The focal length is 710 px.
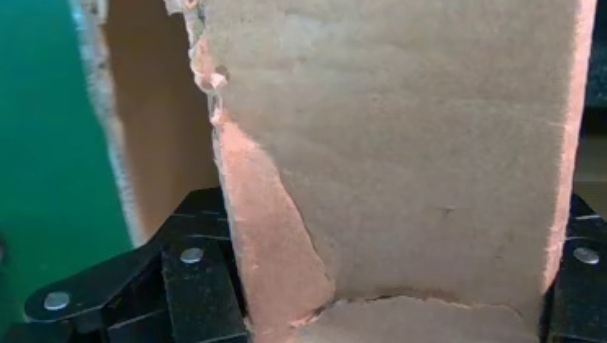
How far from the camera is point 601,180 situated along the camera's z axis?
42.5 centimetres

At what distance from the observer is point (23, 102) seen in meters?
1.249

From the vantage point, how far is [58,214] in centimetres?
139.2

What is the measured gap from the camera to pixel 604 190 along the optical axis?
415 mm

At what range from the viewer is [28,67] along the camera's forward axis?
120.2 centimetres

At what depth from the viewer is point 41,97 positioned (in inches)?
48.64

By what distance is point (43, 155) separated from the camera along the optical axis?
51.62 inches

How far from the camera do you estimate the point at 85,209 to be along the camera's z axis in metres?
1.371
